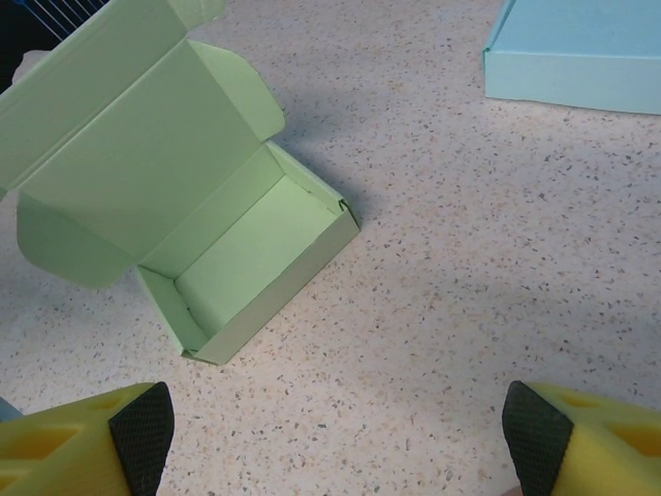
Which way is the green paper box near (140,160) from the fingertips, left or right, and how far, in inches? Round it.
Left by 5 in
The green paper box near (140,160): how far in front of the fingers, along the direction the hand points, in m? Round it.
Approx. 0.20 m
